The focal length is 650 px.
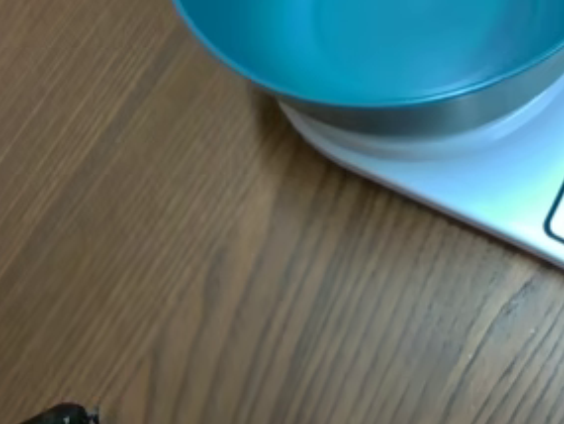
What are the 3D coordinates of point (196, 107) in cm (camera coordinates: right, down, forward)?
(-4.0, -5.1, 33.0)

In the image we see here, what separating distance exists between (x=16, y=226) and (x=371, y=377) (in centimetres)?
19.3

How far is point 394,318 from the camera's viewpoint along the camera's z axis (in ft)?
0.86

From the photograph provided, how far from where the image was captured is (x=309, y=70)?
0.26 meters

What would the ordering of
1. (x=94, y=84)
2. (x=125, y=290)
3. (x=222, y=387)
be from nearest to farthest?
(x=222, y=387)
(x=125, y=290)
(x=94, y=84)

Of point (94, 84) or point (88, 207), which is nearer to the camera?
point (88, 207)

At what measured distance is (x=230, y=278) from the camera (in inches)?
11.58

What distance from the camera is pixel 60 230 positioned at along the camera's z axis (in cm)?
33.4

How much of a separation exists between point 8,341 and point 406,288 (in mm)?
186

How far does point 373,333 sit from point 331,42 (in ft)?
0.40

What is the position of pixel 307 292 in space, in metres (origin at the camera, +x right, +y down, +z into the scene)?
(0.012, 0.034, 0.279)

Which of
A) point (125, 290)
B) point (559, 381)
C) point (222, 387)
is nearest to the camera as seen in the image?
point (559, 381)

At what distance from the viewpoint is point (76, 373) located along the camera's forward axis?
306mm

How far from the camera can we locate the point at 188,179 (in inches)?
12.52

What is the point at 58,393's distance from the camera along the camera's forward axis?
1.005 feet

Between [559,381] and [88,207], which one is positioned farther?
[88,207]

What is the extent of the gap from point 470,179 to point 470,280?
0.139ft

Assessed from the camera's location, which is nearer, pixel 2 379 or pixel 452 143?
pixel 452 143

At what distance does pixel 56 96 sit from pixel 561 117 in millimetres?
256

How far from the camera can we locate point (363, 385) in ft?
0.85

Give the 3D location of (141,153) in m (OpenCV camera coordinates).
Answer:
(-0.066, -0.028, 0.333)

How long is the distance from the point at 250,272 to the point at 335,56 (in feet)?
0.33

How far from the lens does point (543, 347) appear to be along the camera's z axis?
23.7 centimetres
